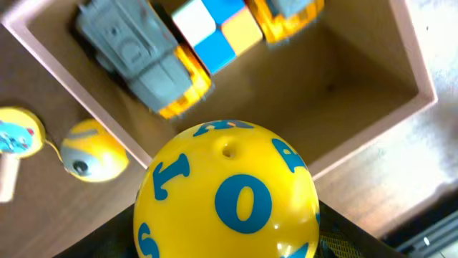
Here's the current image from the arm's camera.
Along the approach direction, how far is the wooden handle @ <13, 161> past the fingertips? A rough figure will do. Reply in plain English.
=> 124 mm or so.
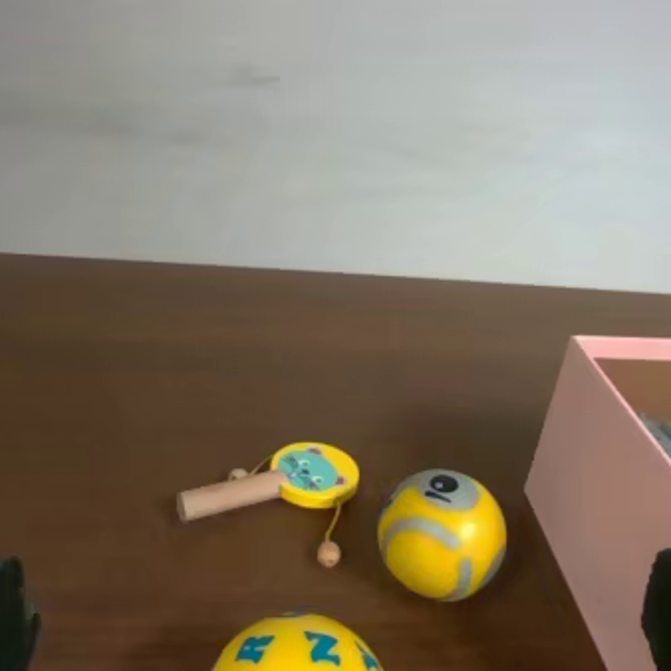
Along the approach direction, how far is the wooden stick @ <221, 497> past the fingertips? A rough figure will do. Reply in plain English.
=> 192 mm or so.
